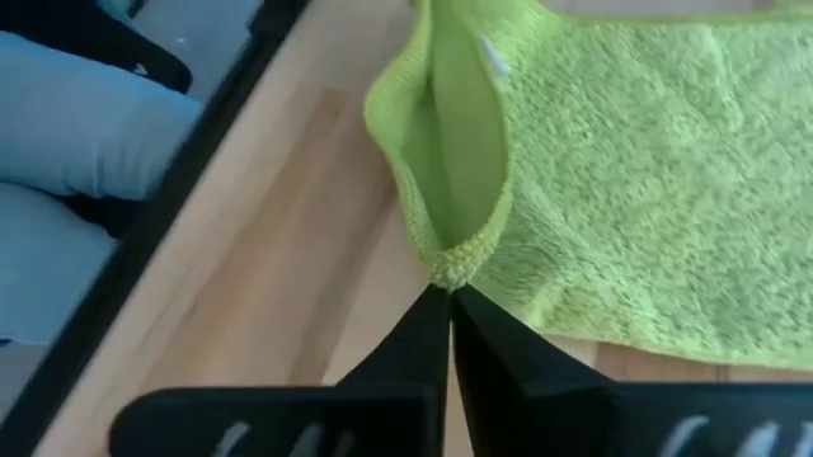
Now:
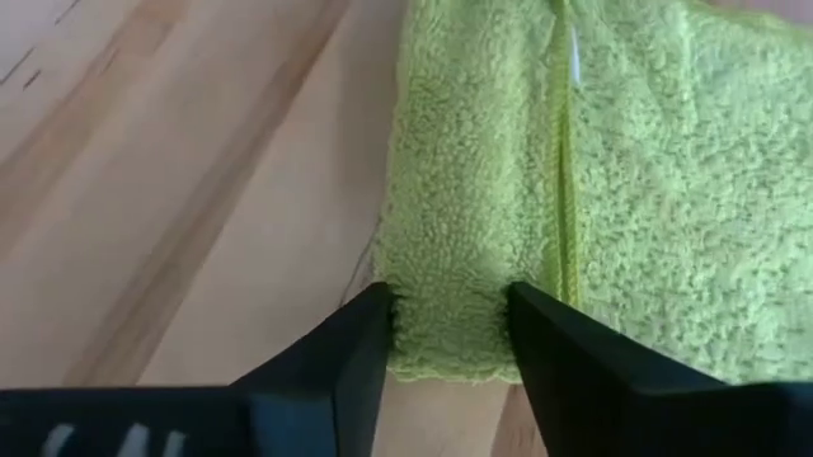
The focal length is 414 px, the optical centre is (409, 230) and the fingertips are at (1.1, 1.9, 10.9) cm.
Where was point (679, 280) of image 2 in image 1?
[749, 258]
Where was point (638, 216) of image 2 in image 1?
[698, 212]
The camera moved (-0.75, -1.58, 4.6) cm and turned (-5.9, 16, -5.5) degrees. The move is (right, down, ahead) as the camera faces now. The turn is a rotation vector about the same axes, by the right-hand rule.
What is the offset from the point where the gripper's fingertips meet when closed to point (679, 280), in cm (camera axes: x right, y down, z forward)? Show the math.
Same point in image 1: (749, 258)
Lens distortion: small
With the camera's turn undone = (749, 258) rotated by (5.9, -16, 5.5) degrees = (586, 236)
Disparity in x = 586 - 679 = -93 px
Pixels from centre = 586 - 409 = 177 px
Depth = (focal length × move right - pixels from centre × move ahead) / disparity = (414 × (-0.75) - 177 × 4.6) / (-93) = (-310.5 - 814.2) / (-93) = -1124.7 / (-93) = 12.1 cm
Right of the camera = (x - centre x) × depth / focal length = (679 - 409) × 12.1 / 414 = 7.9 cm
Down from the camera = (y - centre y) × depth / focal length = (280 - 230) × 12.1 / 414 = 1.5 cm
From the fingertips = (right, down, depth) - fingertips = (7.9, 1.5, 12.1) - (1.1, 1.9, 10.9) = (6.8, -0.4, 1.2) cm
If I closed now, would that point be between the fingertips? no
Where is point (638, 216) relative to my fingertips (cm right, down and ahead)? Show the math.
Same point in image 1: (698, 212)
Lens distortion: small
With the camera's turn undone = (698, 212) rotated by (5.9, -16, 5.5) degrees = (554, 193)
Disparity in x = 554 - 638 = -84 px
Pixels from centre = 554 - 409 = 145 px
Depth = (focal length × move right - pixels from centre × move ahead) / disparity = (414 × (-0.75) - 145 × 4.6) / (-84) = (-310.5 - 667) / (-84) = -977.5 / (-84) = 11.6 cm
Right of the camera = (x - centre x) × depth / focal length = (638 - 409) × 11.6 / 414 = 6.4 cm
Down from the camera = (y - centre y) × depth / focal length = (216 - 230) × 11.6 / 414 = -0.4 cm
From the fingertips = (right, down, depth) - fingertips = (6.4, -0.4, 11.6) - (1.1, 1.9, 10.9) = (5.3, -2.3, 0.7) cm
If I closed now, would that point be between the fingertips? no
